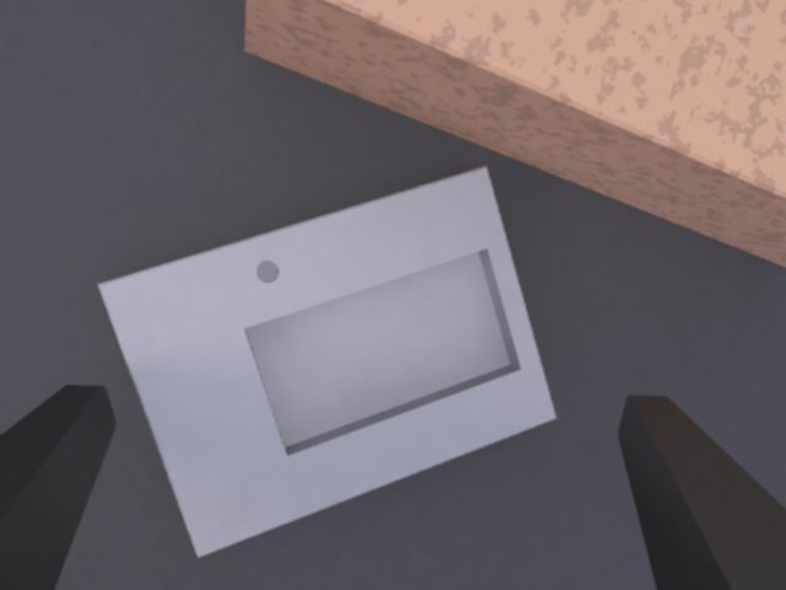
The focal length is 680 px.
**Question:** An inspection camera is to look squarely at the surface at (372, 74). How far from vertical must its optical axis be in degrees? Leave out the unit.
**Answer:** 90

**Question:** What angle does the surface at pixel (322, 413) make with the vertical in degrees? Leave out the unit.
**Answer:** 90

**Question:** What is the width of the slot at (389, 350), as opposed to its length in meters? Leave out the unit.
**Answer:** 0.03

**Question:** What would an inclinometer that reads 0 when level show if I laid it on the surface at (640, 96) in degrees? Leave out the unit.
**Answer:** 0

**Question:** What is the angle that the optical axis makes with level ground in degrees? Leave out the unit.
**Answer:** 77

